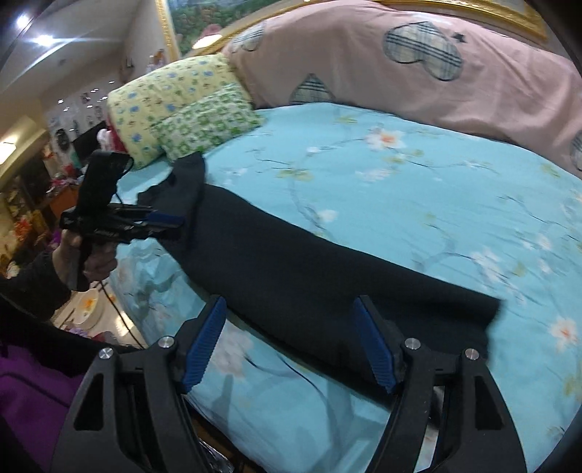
How far off is the pants at <309, 273> from whoever took this picture?
A) 16 centimetres
B) 23 centimetres
B
please estimate depth for the spot at <389, 402>
A) 5 centimetres
B) 12 centimetres
C) 7 centimetres
B
Need depth of the light blue floral sheet at <400, 189> from the camera.
A) 32 centimetres
B) 9 centimetres
C) 16 centimetres
A
How distant is the pants at <309, 273> from the light blue floral sheet at <400, 189>?
A) 21 centimetres
B) 35 centimetres
A
